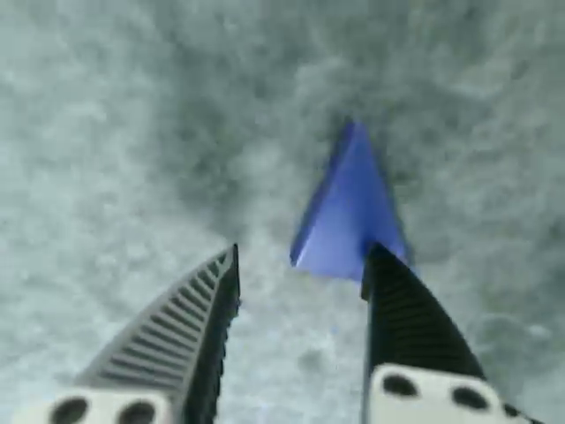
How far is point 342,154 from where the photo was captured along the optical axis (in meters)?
0.11

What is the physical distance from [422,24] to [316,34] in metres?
0.03

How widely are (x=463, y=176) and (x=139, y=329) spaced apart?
104 mm

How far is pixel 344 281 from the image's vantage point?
14.1 cm

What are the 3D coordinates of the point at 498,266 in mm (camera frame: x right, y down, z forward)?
(83, 21, 149)

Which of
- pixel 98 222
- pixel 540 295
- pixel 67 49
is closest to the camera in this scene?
pixel 67 49

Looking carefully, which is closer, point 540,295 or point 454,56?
point 454,56

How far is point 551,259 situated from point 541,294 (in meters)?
0.02

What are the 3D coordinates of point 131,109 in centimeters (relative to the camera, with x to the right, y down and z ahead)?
(-3.7, -2.6, 10.5)

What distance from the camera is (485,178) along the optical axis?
129 mm

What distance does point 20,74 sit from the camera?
97 mm

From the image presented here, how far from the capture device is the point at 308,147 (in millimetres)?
116

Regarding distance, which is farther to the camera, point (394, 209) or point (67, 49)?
point (394, 209)

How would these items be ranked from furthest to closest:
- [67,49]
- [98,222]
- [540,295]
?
[540,295] > [98,222] > [67,49]

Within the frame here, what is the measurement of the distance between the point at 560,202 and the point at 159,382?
0.14 metres

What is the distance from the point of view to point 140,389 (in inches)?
3.00

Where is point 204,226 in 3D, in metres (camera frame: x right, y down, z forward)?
(-0.022, 0.006, 0.129)

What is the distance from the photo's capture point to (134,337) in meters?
0.09

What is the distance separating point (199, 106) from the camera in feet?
0.35

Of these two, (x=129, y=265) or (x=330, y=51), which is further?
(x=129, y=265)

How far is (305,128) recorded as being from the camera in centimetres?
11.3

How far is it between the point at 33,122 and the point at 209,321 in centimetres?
6.9

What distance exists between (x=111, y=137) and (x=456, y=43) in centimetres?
9.5
